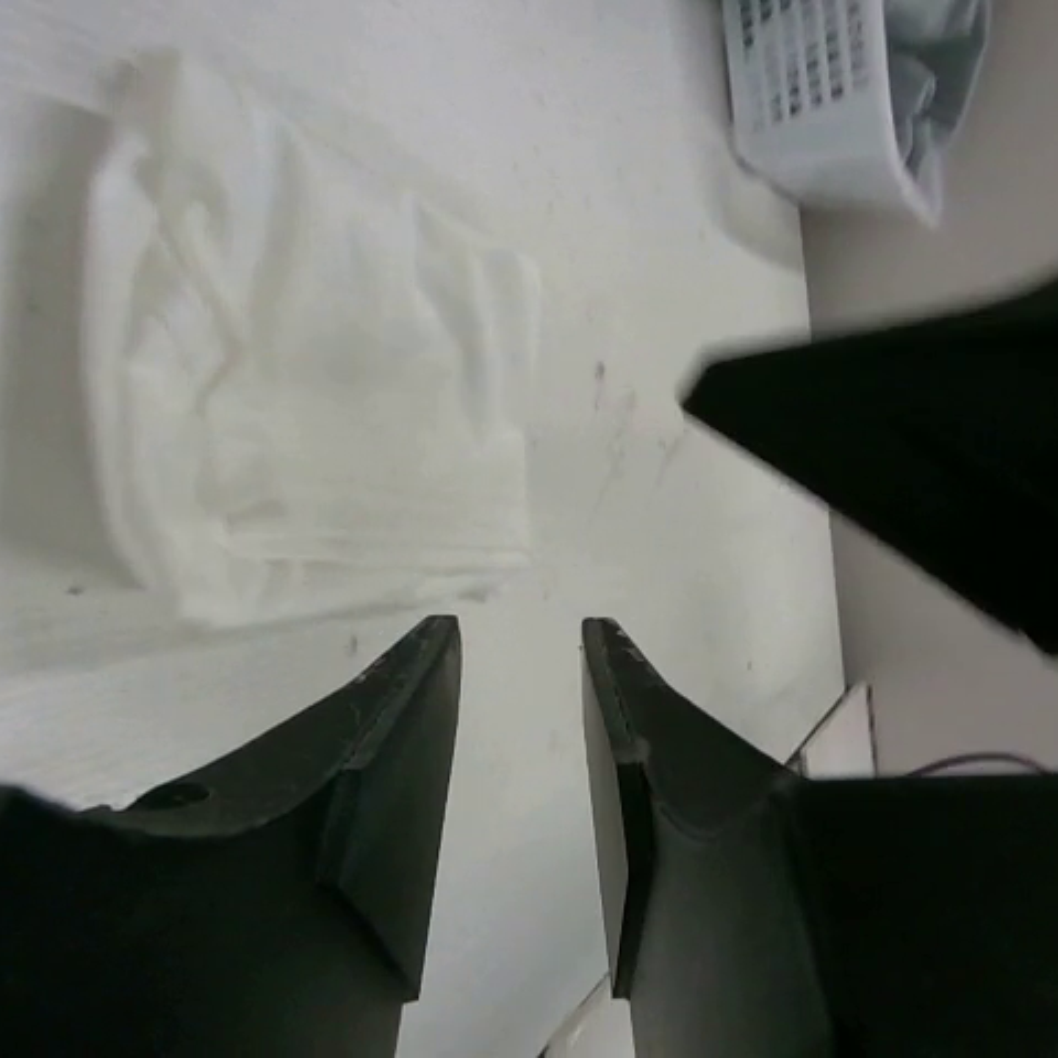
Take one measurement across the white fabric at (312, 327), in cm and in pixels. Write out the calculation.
True size ≈ 14.7 cm
Edges: (312, 128), (312, 613)
Size in the image = 613 - 128 = 485 px
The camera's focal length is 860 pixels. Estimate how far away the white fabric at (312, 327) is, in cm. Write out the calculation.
Distance = focal length * true size / size in the image = 860 * 14.7 / 485 = 26.1 cm
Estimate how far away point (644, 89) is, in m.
0.464
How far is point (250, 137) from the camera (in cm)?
23.9
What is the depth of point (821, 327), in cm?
75.7
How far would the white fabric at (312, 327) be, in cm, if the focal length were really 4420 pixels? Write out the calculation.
Distance = focal length * true size / size in the image = 4420 * 14.7 / 485 = 134.0 cm
